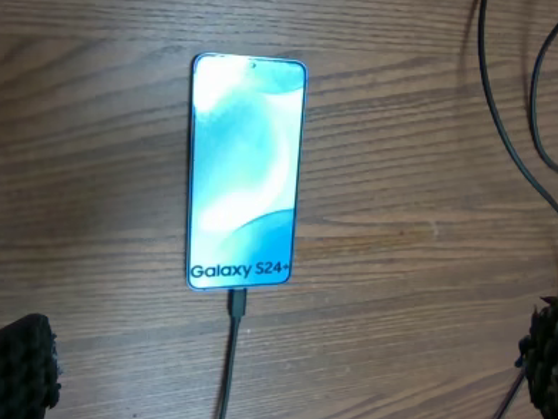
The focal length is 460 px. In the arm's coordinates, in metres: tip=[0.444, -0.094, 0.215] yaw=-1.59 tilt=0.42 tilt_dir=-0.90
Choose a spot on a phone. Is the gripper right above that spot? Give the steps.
Phone: pixel (246, 89)
Where the gripper would land: (165, 164)
Offset right in the picture ≈ 0.051 m
Offset up in the picture ≈ 0.048 m
Picture right, in the arm's axes = (cos(yaw), sin(yaw)) = (cos(-1.59), sin(-1.59)) = (-0.019, -1.000)
Picture up, in the arm's axes = (-sin(yaw), cos(yaw)) = (1.000, -0.019)
Move = offset right × picture right + offset up × picture up = 0.051 × (-0.019, -1.000) + 0.048 × (1.000, -0.019) = (0.047, -0.052) m
New position = tip + move = (0.444, -0.094) + (0.047, -0.052) = (0.491, -0.146) m
Length of the move = √(0.047² + (-0.052)²) = 0.070 m
Lined up (within 0.02 m)? 0.070 ≥ 0.02, so no
